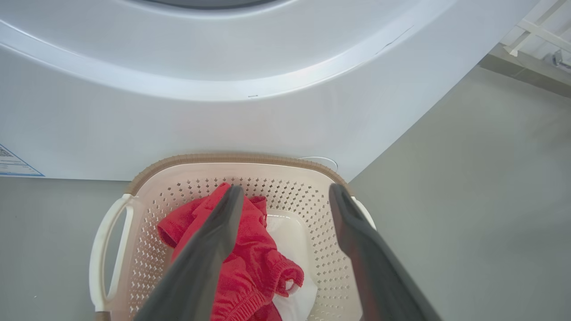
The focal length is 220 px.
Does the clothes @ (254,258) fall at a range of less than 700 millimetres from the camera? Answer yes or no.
yes
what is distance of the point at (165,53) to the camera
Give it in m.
around 0.195 metres
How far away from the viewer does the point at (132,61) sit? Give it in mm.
around 197 millimetres
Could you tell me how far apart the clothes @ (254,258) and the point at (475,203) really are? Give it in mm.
around 609 millimetres
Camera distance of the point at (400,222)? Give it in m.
around 0.469 metres
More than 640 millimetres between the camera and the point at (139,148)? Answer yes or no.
no
